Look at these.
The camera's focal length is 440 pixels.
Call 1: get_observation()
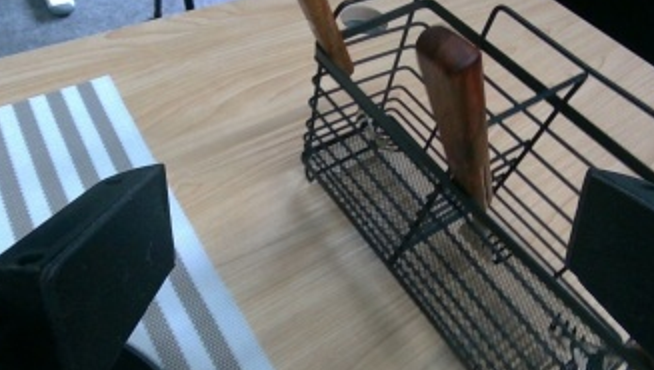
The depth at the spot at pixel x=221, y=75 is 36.7cm.
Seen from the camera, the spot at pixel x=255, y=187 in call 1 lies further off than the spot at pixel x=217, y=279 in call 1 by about 4.2cm.
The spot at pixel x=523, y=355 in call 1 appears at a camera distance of 25.5cm.
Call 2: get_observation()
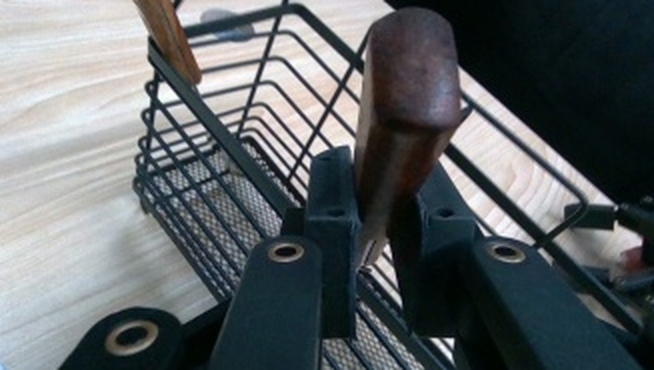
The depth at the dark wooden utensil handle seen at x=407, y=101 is 6.1cm.
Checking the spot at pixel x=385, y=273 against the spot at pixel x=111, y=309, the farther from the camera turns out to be the spot at pixel x=385, y=273.
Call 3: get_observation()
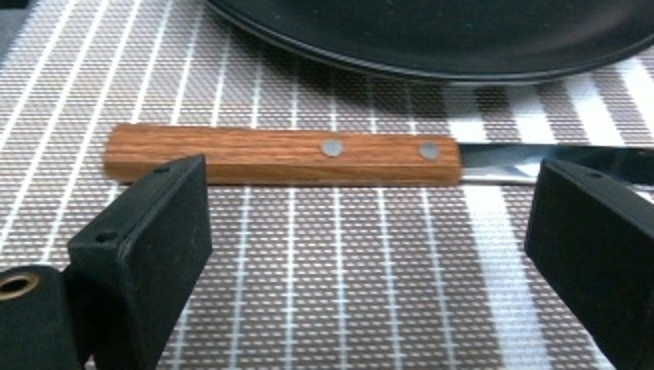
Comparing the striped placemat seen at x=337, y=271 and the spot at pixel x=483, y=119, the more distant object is the spot at pixel x=483, y=119.
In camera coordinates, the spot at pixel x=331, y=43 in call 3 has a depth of 12.7cm.
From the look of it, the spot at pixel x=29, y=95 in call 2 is 26.9cm from the camera.
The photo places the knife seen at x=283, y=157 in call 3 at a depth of 11.8cm.
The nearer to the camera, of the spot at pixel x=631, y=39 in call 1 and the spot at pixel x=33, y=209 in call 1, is the spot at pixel x=33, y=209 in call 1.
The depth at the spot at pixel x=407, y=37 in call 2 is 6.4cm.
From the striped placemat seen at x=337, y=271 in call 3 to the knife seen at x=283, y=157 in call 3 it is 3.4cm.
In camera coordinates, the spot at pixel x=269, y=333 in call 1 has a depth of 25.1cm.
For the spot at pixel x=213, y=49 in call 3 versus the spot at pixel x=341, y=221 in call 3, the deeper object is the spot at pixel x=213, y=49 in call 3.
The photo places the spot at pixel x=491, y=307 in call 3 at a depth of 10.9cm.
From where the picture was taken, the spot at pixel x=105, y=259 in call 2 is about 22.8cm away.
